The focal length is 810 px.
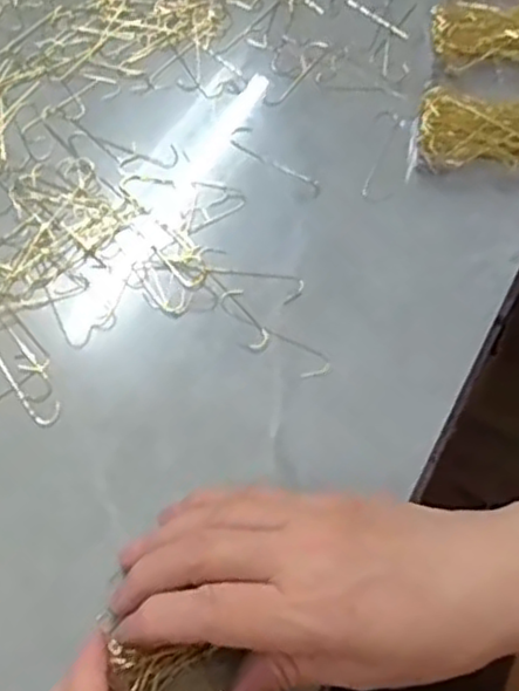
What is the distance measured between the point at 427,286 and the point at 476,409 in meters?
0.35

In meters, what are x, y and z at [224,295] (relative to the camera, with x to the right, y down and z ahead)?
(-0.018, -0.025, 0.405)

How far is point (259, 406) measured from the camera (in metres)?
0.38

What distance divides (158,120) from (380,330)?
0.594 feet

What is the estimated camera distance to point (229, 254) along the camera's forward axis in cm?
41.4

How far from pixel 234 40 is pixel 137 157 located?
106mm

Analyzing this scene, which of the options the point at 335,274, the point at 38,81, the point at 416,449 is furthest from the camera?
the point at 38,81

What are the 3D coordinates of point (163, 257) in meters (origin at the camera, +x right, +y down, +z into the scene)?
(-0.050, -0.046, 0.414)

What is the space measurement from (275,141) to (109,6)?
154 mm

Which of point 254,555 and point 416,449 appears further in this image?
point 416,449

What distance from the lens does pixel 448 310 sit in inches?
15.95

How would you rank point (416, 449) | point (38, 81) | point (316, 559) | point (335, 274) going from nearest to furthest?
point (316, 559)
point (416, 449)
point (335, 274)
point (38, 81)

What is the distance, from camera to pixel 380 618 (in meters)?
0.29

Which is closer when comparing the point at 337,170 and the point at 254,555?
the point at 254,555

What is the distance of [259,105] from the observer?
1.513ft

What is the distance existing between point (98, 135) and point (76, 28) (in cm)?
9.2

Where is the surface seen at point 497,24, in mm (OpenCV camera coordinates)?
(137, -186, 464)

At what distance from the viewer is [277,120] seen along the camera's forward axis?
457 mm

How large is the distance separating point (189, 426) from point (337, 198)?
0.15 meters

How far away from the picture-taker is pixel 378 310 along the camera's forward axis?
403mm

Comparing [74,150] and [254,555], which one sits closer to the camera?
[254,555]

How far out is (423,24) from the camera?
482 mm

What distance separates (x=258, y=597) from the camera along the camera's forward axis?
0.973 feet
